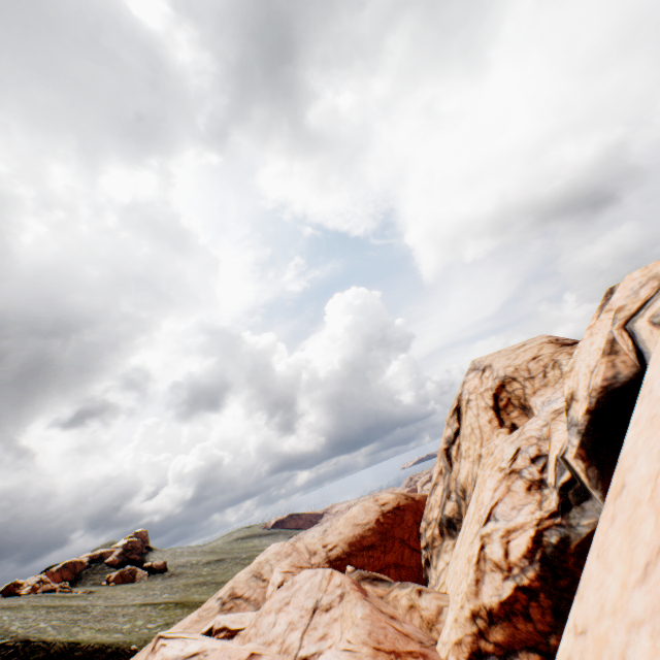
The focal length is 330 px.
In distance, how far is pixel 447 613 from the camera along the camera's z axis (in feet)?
41.1

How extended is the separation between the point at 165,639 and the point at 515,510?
43.7ft

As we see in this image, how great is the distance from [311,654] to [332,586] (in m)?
2.29

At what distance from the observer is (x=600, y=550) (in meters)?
2.78

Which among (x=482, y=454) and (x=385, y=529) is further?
(x=385, y=529)

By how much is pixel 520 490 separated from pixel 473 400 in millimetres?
6801

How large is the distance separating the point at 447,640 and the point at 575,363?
29.6 feet

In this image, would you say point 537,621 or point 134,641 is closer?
point 537,621

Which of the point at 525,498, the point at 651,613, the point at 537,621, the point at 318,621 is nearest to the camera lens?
the point at 651,613

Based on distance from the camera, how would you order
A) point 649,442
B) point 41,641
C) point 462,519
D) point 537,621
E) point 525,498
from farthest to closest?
point 41,641, point 462,519, point 525,498, point 537,621, point 649,442

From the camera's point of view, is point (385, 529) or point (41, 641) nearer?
point (385, 529)

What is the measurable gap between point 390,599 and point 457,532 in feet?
15.6

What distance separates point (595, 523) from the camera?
827 centimetres

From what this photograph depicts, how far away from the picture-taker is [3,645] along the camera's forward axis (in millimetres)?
26031

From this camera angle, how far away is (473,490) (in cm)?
1545

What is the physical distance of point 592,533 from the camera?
8.21 meters

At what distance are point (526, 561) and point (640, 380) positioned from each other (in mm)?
6022

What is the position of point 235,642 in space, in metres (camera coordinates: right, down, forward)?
(-3.94, 13.06, 13.77)

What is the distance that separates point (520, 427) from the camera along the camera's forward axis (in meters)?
13.3

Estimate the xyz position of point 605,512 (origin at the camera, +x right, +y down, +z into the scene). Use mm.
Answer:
(2656, 1753, 3178)

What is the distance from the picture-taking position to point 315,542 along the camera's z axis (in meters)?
25.7

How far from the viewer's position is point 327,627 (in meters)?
11.7

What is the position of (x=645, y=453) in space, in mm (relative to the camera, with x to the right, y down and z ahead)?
(2566, 1004, 2688)
